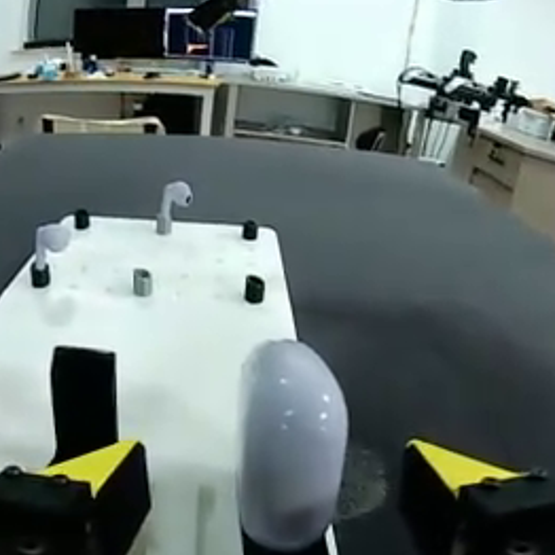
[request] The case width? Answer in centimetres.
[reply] 2.3 centimeters
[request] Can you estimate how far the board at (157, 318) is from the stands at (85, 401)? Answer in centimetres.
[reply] 9.2 centimeters
